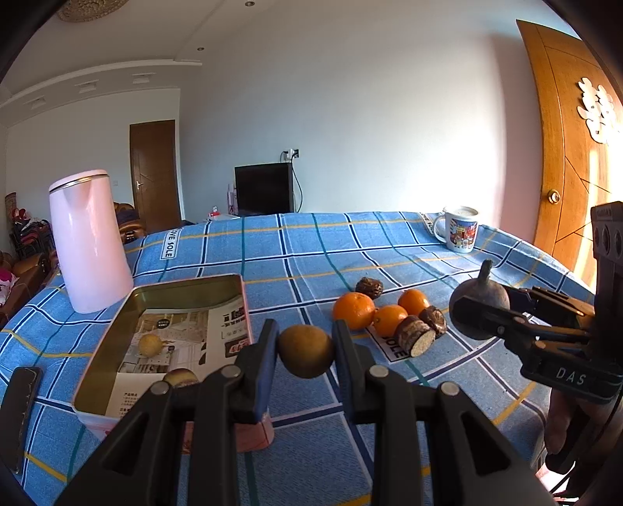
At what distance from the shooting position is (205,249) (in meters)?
0.434

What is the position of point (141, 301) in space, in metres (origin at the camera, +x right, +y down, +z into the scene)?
(-0.213, 0.045, 0.257)

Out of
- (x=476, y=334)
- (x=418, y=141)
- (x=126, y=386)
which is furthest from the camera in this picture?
(x=418, y=141)

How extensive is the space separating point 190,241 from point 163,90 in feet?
14.948

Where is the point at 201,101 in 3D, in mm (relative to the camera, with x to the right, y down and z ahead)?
(-1509, -2398, 2612)

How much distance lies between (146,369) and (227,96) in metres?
2.946

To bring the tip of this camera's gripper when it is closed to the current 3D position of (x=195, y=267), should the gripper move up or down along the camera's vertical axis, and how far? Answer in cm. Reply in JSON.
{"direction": "up", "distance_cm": 3.2}

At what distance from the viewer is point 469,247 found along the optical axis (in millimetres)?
469

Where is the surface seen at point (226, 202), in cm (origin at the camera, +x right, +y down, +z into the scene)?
(-94.8, -77.2, 271.8)

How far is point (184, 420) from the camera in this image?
0.062 metres

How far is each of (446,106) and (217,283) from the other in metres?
1.351

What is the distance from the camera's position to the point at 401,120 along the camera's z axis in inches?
43.05

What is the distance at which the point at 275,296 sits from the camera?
1.049 feet

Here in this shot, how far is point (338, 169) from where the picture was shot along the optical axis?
1.517 meters

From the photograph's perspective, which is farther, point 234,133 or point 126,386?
point 234,133

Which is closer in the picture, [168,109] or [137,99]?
[137,99]

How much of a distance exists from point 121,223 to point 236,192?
1885mm

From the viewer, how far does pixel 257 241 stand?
0.461 metres

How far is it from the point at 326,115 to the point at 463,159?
971 mm

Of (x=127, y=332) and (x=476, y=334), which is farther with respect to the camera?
(x=127, y=332)

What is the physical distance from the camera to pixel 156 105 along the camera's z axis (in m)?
2.882

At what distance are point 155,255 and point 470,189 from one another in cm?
133.5

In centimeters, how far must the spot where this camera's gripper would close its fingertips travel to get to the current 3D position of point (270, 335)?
3.0

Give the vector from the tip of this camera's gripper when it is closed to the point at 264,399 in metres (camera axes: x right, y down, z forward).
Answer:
(-0.014, 0.013, -0.056)

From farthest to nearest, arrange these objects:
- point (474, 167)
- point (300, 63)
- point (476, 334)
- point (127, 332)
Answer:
1. point (300, 63)
2. point (474, 167)
3. point (127, 332)
4. point (476, 334)

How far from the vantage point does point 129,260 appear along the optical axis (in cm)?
40.2

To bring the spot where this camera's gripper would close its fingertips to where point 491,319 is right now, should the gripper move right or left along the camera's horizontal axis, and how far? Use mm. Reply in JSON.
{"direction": "right", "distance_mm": 112}
